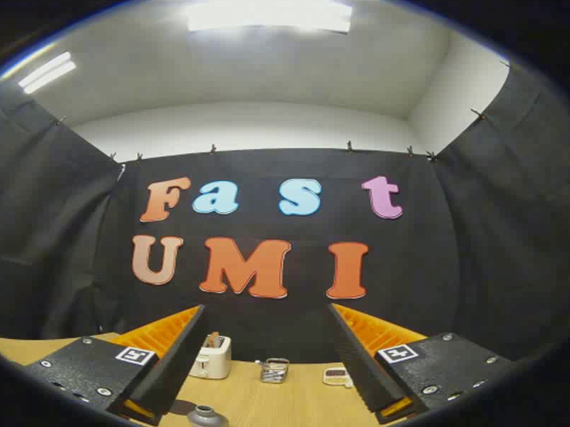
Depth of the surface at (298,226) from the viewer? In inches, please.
40.2in, roughly.
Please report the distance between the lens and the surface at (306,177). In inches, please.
The surface at (306,177) sits about 43.9in away.
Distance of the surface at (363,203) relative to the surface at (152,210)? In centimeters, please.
That's roughly 106.0cm.
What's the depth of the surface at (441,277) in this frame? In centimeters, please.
Somewhere near 90.9cm.
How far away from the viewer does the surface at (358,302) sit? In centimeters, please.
Roughly 88.9cm.
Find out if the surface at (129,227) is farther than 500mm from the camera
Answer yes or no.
yes
